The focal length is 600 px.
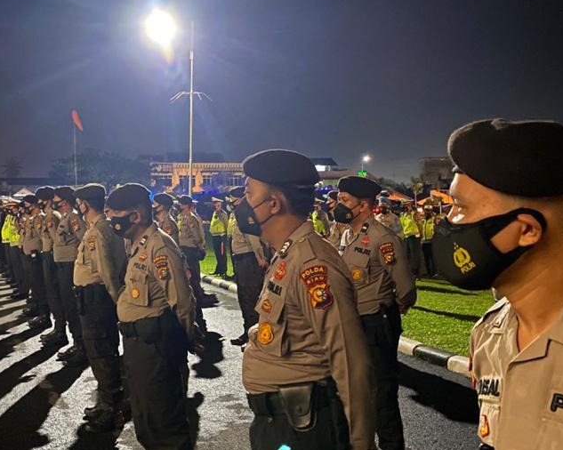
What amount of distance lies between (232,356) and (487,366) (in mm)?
6666

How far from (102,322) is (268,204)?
357 centimetres

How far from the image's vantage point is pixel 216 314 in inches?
452

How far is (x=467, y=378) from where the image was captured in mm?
6980

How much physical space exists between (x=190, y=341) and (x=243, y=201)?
5.28 feet

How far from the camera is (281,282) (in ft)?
8.78

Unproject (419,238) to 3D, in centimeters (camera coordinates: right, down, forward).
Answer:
(378, 39, 1698)

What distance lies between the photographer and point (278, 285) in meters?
2.67

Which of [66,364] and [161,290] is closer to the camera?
[161,290]

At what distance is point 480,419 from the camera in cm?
166

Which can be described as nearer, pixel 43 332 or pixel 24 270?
pixel 43 332

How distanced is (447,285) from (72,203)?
9.63m

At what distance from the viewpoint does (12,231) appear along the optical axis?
14.6 metres

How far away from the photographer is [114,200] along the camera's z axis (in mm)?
4484

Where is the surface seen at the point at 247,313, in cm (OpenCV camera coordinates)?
(-51, 133, 897)

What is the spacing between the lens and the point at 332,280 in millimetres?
2628

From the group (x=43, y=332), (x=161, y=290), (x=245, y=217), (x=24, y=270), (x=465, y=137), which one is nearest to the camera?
(x=465, y=137)

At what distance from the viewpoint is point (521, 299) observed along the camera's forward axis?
4.96 feet

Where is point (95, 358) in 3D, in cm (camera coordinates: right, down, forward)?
(-185, 133, 577)

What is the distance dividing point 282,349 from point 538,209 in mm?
1362

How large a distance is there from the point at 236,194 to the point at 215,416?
4.93 meters

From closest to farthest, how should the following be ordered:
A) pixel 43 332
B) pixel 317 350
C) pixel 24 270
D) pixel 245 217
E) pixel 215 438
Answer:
pixel 317 350 → pixel 245 217 → pixel 215 438 → pixel 43 332 → pixel 24 270

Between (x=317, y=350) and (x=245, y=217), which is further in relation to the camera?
(x=245, y=217)
